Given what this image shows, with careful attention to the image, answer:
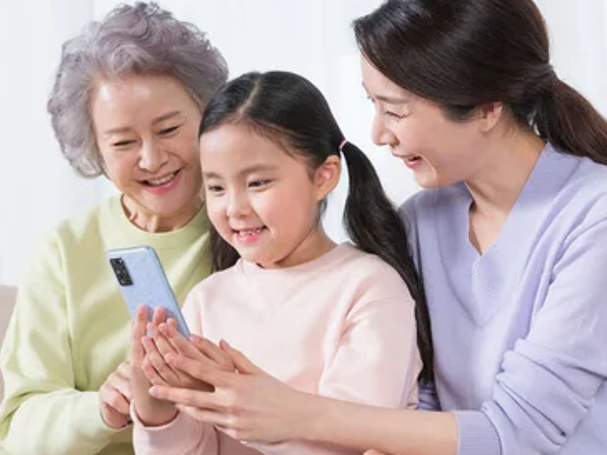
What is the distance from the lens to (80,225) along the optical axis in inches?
86.8

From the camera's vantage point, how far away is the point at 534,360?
172 cm

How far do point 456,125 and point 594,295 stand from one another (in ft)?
0.94

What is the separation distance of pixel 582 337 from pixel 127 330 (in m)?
0.73

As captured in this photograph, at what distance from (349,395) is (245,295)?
253 mm

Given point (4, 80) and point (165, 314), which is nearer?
point (165, 314)

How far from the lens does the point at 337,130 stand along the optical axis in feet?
6.50

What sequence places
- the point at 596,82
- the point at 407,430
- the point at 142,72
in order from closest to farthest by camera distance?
the point at 407,430 < the point at 142,72 < the point at 596,82

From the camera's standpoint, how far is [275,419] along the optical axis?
1.70m

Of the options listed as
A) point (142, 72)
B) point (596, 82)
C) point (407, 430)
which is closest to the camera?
point (407, 430)

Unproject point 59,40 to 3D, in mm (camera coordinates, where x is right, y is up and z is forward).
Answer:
(-680, 520, 3889)

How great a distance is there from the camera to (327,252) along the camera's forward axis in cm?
197

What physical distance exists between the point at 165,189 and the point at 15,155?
1927 mm

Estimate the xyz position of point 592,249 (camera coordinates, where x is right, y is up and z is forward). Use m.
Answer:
(0.36, -0.03, 1.75)

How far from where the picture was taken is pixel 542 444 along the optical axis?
1.71 metres

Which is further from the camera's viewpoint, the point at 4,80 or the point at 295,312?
the point at 4,80

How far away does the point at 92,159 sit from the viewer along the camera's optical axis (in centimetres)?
221

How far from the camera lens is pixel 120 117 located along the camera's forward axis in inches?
81.6

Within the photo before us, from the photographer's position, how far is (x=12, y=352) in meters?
2.17

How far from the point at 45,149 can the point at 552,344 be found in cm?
245

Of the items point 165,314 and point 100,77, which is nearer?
point 165,314

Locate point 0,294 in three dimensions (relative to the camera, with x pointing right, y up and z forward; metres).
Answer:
(-0.63, -0.14, 2.90)

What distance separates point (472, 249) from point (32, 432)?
691 millimetres
